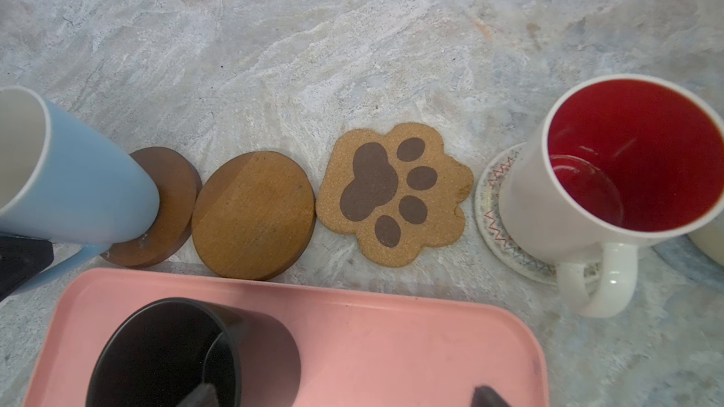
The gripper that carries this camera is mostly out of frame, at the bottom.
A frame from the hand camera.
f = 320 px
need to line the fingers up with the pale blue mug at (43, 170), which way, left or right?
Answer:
Left
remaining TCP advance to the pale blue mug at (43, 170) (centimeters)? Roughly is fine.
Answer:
11 cm
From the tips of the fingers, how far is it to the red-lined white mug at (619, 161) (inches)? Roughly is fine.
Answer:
9 in
